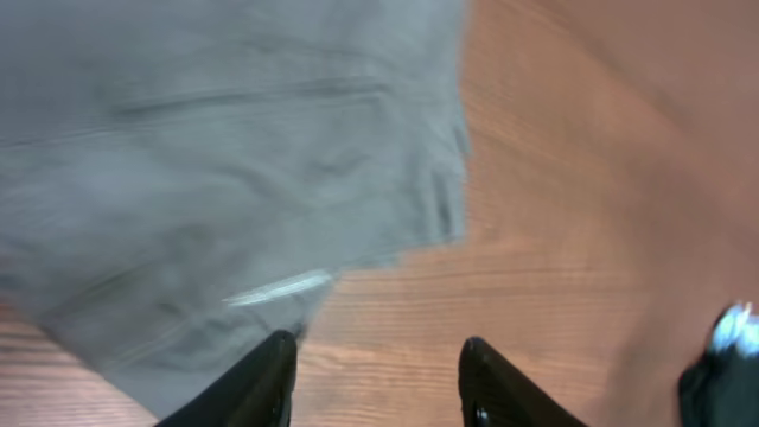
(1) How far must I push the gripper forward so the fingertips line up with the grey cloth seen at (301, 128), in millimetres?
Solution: The grey cloth seen at (301, 128): 128 millimetres.
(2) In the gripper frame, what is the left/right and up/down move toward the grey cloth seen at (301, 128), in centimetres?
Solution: Move the gripper 4.1 centimetres left and 2.4 centimetres up.
